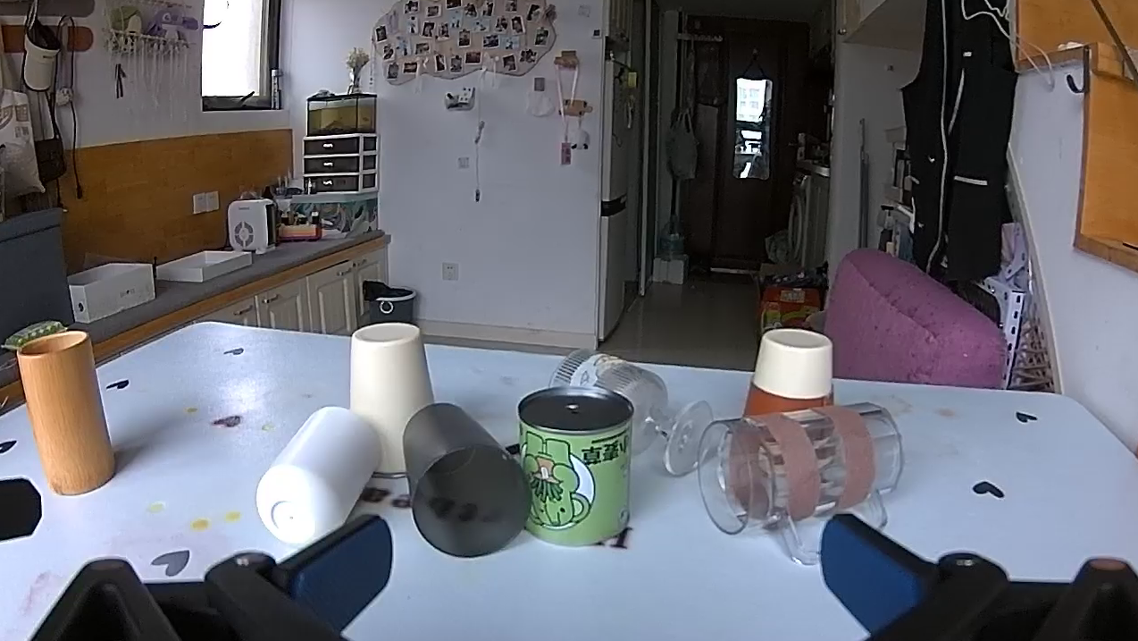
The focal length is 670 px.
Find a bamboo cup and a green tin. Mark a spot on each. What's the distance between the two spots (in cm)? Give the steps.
Bamboo cup: pixel (59, 366), depth: about 37.0 cm
Green tin: pixel (575, 434), depth: about 38.4 cm
Offset in the image plane: about 39.6 cm
Depth offset = 38.4 - 37.0 = 1.4 cm
Straight-line distance = sqrt(offset in the image plane^2 + depth offset^2) = sqrt(39.6^2 + 1.4^2) = 39.6 cm
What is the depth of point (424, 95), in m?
2.84
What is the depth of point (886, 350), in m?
1.03
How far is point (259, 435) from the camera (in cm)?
52.8
